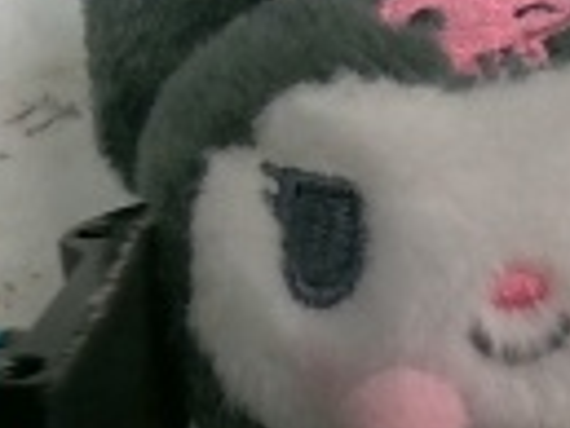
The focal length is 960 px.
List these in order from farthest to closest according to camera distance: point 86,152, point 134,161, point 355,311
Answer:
point 86,152 > point 134,161 > point 355,311

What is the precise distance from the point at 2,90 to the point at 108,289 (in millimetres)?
64

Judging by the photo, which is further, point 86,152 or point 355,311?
point 86,152

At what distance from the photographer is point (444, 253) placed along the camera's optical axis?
2.98 inches

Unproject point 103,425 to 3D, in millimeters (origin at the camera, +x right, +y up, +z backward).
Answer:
(-14, -17, -76)

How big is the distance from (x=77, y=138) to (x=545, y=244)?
0.08 metres

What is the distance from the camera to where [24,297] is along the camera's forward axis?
0.398ft

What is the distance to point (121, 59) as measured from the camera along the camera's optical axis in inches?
4.21

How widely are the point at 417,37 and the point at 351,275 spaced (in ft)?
0.08

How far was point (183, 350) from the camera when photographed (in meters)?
0.09

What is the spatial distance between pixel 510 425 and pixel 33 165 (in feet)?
0.26

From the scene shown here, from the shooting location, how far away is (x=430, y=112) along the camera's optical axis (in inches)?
3.25

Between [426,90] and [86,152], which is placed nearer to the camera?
[426,90]

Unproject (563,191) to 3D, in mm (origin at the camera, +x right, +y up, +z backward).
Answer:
(23, 2, -77)

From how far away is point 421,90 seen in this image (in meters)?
0.08

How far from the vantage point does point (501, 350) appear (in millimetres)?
74

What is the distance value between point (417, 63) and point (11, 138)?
6.7cm

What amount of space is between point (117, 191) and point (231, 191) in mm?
46

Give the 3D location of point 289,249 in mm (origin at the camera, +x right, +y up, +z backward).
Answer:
(1, -3, -82)

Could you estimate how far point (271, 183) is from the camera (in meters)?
0.09

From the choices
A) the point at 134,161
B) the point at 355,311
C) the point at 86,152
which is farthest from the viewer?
the point at 86,152

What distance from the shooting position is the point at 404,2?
0.306 ft
